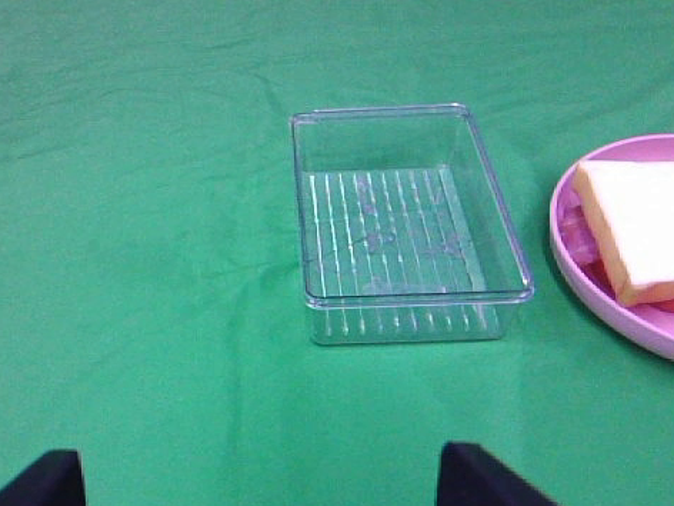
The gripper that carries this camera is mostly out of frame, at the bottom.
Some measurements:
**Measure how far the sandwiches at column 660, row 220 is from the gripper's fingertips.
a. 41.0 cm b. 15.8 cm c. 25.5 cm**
a

